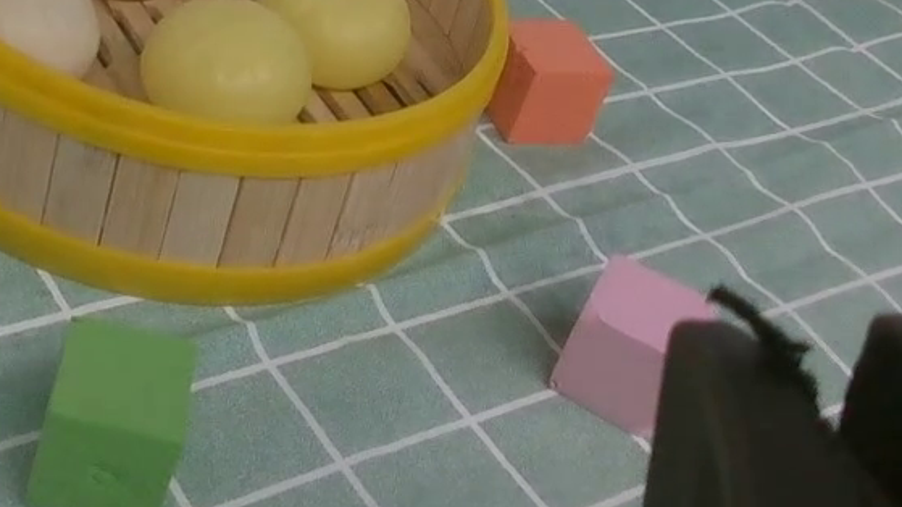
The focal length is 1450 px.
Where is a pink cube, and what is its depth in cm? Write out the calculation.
Position in the image: (613, 344)
Opposite edges: (593, 412), (669, 277)
Apparent size = √((669 - 593)² + (412 - 277)²) = 155 px
Actual size ≈ 4.7 cm
Distance = focal length × actual size / apparent size = 1450 × 4.7 / 155 = 44.0 cm
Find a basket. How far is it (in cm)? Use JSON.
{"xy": [171, 204], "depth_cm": 42.6}
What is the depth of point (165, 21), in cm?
46.7
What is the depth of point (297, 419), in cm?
41.9
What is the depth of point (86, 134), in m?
0.414
